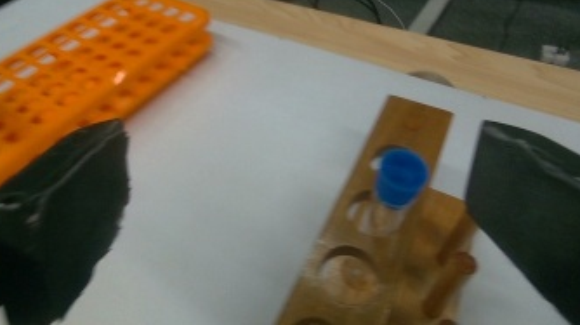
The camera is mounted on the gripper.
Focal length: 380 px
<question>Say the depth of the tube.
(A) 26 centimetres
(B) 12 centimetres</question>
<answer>(B) 12 centimetres</answer>
